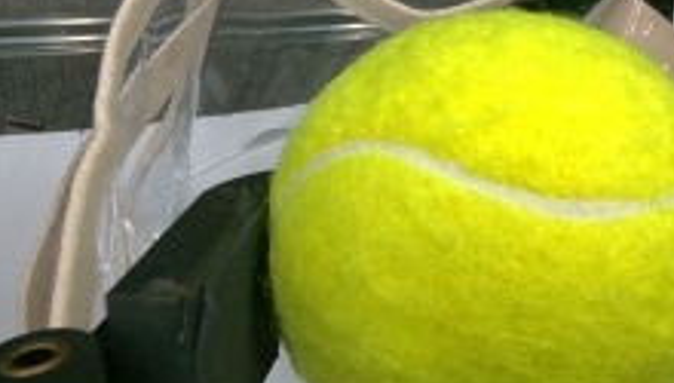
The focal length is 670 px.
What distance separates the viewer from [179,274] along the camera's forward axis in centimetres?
7.4

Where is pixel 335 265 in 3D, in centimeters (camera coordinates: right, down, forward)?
(0.0, 0.8, 7.6)

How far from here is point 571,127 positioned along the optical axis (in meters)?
0.069

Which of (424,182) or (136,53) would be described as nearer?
(424,182)

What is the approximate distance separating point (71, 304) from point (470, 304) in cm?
8.2

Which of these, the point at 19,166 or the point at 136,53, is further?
the point at 19,166

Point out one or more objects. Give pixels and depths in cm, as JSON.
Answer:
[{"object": "tennis ball", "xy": [507, 249], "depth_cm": 6.6}]

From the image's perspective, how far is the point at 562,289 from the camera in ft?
0.216

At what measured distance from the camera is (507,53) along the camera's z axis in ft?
0.247

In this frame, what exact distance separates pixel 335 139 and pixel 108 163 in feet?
0.267

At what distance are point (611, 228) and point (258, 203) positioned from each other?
46 millimetres

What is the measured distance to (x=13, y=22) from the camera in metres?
1.268

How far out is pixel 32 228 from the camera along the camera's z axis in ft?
1.182

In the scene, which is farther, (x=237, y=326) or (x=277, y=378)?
(x=277, y=378)

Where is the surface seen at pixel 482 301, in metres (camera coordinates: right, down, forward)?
(0.015, 0.011, 0.068)

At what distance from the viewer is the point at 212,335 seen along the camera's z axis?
73 mm

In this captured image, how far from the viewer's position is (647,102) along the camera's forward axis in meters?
0.073

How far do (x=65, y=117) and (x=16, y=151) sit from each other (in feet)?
2.817
